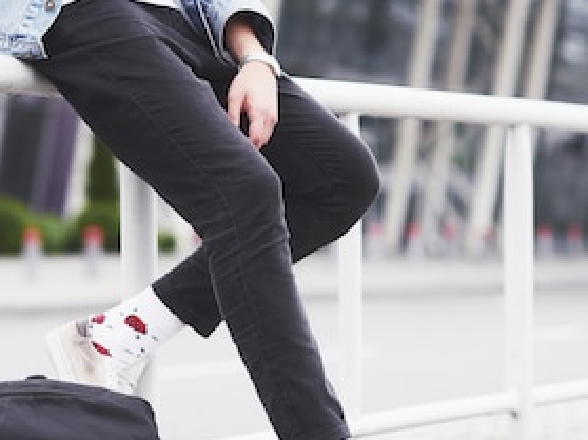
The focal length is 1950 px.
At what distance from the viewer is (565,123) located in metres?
6.09

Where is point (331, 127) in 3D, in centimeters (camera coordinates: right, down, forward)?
(8, -19, 409)

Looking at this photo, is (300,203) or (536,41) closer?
(300,203)

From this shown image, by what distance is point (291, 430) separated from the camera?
3.74 meters

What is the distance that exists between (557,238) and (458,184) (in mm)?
3596

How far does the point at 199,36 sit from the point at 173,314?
0.60 metres

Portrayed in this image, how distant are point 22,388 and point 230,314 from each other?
0.43 m

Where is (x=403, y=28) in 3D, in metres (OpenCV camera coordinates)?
(1.88, -3.30, 33.71)

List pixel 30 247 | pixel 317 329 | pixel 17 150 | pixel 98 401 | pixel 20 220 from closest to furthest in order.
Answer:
pixel 98 401 < pixel 317 329 < pixel 30 247 < pixel 20 220 < pixel 17 150

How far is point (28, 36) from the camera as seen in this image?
150 inches

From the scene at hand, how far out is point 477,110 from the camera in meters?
5.66

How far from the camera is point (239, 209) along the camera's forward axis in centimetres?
374

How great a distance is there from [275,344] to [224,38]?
73 cm

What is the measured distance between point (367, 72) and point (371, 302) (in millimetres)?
13864

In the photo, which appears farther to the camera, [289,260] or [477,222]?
[477,222]

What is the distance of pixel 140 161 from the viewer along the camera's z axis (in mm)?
3843

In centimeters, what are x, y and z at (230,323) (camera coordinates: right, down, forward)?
(-12, 20, 377)

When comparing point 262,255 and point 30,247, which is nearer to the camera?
point 262,255

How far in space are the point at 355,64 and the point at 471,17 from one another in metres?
2.50

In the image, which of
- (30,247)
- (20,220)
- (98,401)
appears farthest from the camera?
(20,220)

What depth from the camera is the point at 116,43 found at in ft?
12.4

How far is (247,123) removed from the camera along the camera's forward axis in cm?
396

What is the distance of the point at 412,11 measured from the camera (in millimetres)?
33964
